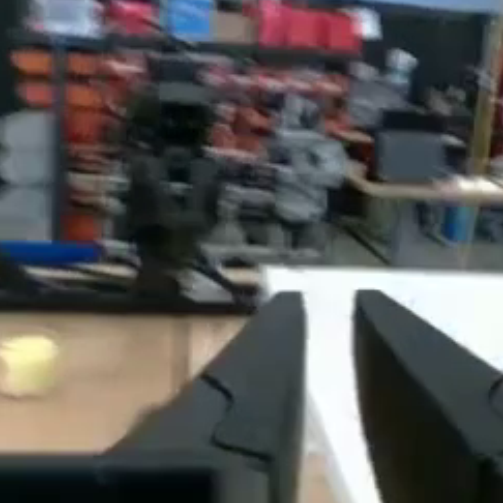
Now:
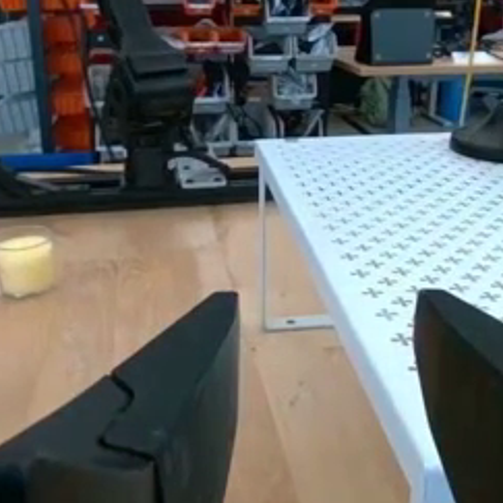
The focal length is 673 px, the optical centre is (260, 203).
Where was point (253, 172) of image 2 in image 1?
[254, 289]
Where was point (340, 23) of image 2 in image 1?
[351, 141]
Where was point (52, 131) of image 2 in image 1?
[60, 221]
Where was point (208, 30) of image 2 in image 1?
[223, 136]
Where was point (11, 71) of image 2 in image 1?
[25, 159]
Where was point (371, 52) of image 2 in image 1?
[379, 172]
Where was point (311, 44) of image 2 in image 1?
[322, 160]
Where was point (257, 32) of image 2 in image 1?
[271, 144]
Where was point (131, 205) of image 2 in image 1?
[134, 310]
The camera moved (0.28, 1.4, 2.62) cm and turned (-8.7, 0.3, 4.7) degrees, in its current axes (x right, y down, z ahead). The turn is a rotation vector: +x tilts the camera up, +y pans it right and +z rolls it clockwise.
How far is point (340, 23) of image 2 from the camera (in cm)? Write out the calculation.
Match in image 1: (351, 141)
Lens distortion: small
With the camera's turn undone = (351, 141) rotated by (8.7, -0.3, -4.7) degrees = (340, 28)
Shift in y = 28 - 23 = 5 px, too small to triangulate
Depth by eye ≈ 264.0 cm
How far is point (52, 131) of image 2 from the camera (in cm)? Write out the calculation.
Match in image 1: (60, 221)
Lens distortion: small
With the camera's turn undone = (60, 221) rotated by (8.7, -0.3, -4.7) degrees = (53, 135)
Shift in y = 135 - 131 = 4 px, too small to triangulate
Depth by eye ≈ 296.7 cm
